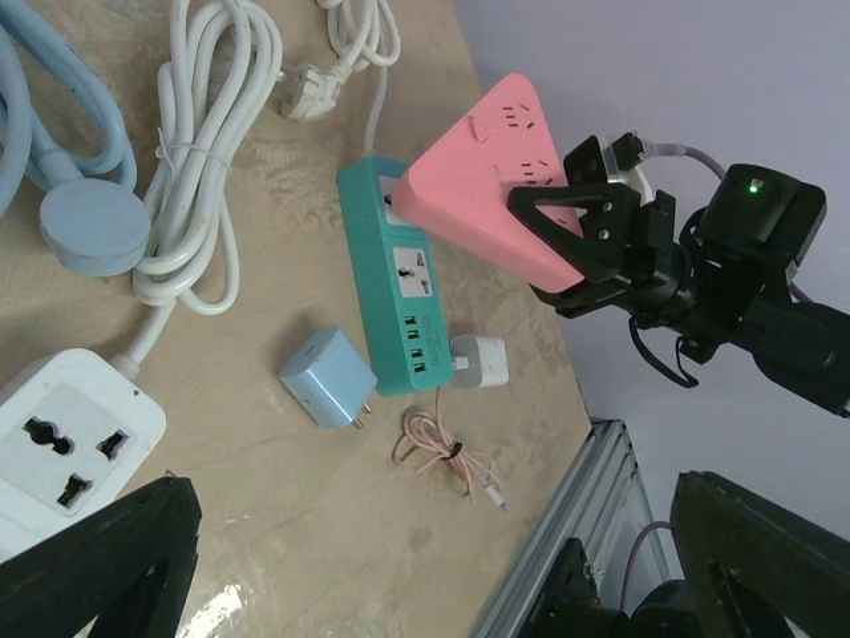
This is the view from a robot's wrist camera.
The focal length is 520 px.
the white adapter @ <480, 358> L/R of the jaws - Right.
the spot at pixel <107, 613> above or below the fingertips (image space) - Below.
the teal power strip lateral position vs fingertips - 1.1 inches left.
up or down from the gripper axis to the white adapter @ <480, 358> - Down.
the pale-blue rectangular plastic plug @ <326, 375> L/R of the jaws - Left.
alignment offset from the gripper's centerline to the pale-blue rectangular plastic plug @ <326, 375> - 2.3 inches left; 3.0 inches down.
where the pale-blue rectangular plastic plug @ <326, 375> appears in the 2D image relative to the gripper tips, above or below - Above.
